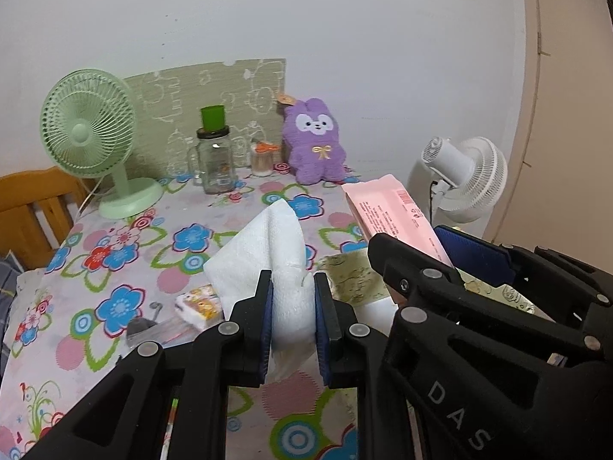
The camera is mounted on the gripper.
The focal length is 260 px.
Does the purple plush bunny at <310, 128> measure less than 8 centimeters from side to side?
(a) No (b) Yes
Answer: (a)
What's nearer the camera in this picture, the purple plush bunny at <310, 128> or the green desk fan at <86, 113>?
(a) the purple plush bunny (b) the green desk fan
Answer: (b)
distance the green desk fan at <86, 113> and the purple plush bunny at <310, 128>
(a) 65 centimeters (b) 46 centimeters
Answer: (b)
